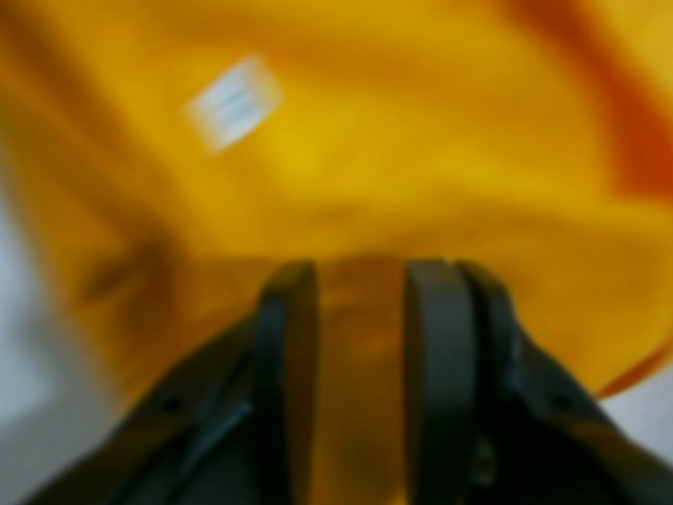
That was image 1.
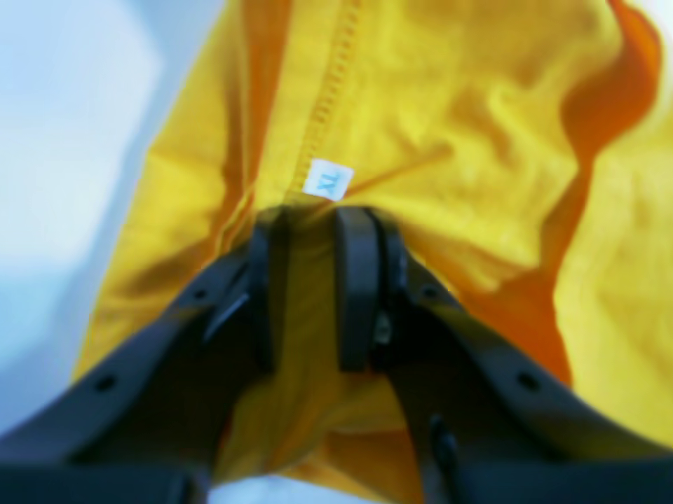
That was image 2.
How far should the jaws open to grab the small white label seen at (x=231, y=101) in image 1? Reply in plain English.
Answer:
Roughly 0.5 inches.
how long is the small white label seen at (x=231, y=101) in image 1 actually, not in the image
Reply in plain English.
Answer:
My estimate is 0.8 inches.
